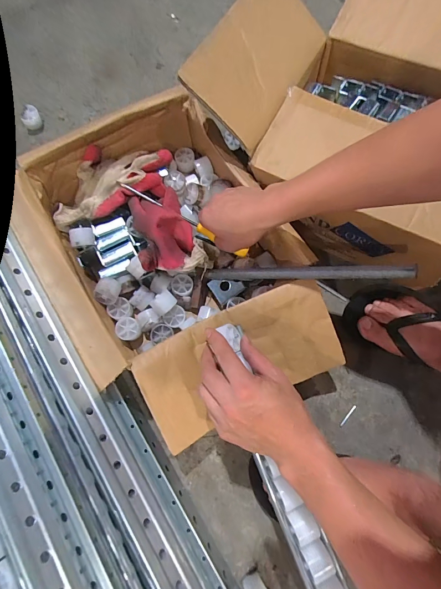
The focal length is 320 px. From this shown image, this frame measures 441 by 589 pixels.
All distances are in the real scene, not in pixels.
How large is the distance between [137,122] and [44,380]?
396 mm

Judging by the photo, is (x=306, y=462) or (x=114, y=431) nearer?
(x=306, y=462)

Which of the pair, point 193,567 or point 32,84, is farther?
point 32,84

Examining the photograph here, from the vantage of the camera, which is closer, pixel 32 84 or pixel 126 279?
pixel 126 279

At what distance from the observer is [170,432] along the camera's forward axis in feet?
1.253

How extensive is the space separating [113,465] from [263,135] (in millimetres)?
471

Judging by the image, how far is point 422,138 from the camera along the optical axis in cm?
24.8

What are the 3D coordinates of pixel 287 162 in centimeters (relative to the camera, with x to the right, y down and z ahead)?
(9.0, -17.8, 42.6)

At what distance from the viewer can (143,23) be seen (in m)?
0.729

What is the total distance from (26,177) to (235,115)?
0.985ft

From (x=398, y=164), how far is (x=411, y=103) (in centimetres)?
32.9

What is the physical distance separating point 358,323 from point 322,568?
0.306 meters

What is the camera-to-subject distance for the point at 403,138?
0.256 m

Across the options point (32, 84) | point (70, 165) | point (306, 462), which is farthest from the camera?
point (32, 84)

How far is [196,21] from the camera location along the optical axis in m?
0.722

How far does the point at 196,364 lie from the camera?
40.5 centimetres

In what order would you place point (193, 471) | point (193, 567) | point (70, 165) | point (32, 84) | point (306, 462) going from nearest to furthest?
point (306, 462), point (193, 567), point (193, 471), point (70, 165), point (32, 84)

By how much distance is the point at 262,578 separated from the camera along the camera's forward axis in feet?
1.360

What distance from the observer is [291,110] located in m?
0.442

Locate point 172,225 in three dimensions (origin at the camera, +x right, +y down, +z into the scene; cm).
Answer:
(-7.0, -10.1, 46.1)

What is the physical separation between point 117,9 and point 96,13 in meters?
0.054

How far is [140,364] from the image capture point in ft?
1.236

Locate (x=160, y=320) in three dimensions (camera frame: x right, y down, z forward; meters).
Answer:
(-0.090, 0.040, 0.474)
